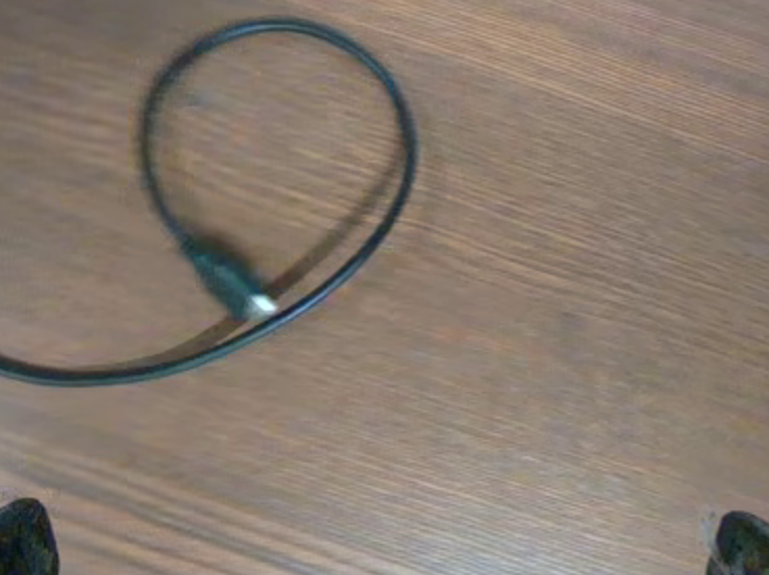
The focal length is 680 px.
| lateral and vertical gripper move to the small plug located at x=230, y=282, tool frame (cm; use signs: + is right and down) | [-7.3, 5.2] |
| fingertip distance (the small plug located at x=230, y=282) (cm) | 22.8 |
